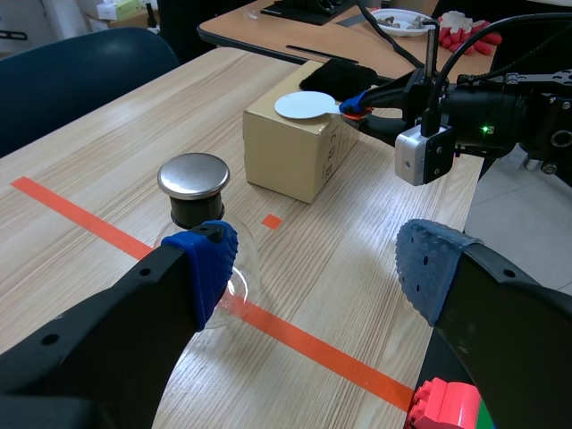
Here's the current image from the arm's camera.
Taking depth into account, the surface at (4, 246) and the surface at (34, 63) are 346 mm apart.
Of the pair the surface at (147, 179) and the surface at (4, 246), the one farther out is the surface at (147, 179).
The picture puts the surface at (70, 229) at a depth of 399 mm.
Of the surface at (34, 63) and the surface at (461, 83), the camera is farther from the surface at (34, 63).
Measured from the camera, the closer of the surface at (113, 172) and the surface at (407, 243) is the surface at (407, 243).
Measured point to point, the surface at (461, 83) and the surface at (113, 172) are 424 mm apart.
